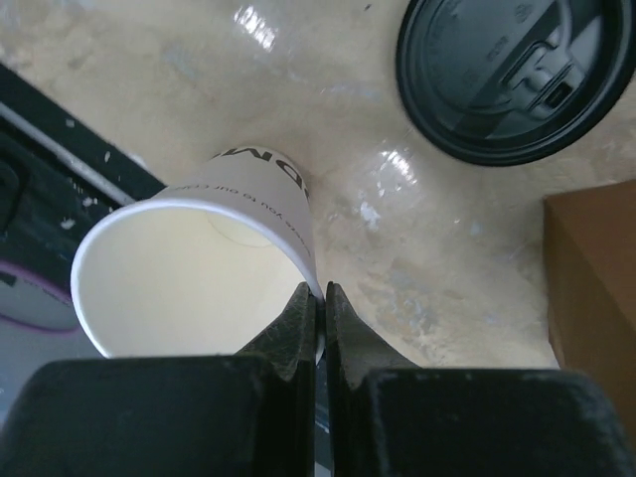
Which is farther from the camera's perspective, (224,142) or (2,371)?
(2,371)

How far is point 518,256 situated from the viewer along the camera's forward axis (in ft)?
0.746

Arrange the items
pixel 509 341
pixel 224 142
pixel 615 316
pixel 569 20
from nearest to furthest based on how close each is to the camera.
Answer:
pixel 615 316
pixel 569 20
pixel 224 142
pixel 509 341

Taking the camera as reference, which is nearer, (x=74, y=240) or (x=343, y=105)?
(x=343, y=105)

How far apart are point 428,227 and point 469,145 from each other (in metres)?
0.059

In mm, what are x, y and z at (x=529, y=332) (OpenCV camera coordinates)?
(134, 58, 256)

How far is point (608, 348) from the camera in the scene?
145 mm

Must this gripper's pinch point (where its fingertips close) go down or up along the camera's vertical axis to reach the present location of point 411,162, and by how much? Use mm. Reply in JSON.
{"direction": "up", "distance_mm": 62}

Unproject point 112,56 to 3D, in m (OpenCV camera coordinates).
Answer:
(-0.113, -0.100, 0.204)

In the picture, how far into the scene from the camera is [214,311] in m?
0.174

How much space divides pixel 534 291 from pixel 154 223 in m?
0.216

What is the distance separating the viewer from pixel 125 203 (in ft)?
0.841

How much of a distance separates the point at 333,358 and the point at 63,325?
0.331 meters

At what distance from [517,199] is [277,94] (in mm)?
139

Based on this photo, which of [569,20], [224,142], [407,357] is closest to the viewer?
[569,20]

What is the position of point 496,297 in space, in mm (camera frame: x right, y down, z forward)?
(108, 33, 246)

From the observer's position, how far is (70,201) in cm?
25.7

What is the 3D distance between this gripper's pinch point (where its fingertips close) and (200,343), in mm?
59

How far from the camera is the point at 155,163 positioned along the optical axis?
235 mm

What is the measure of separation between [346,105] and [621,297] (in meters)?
0.144

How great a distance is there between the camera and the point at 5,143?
0.241 m

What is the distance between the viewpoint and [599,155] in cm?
19.0

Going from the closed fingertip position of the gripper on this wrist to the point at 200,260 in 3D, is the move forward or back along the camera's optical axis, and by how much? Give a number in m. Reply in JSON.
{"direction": "forward", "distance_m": 0.029}

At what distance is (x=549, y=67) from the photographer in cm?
16.7

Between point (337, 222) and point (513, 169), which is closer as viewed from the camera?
point (513, 169)

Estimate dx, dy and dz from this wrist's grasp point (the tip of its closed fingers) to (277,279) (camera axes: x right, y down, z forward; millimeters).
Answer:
(-22, -1, 44)

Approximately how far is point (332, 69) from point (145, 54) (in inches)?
3.88
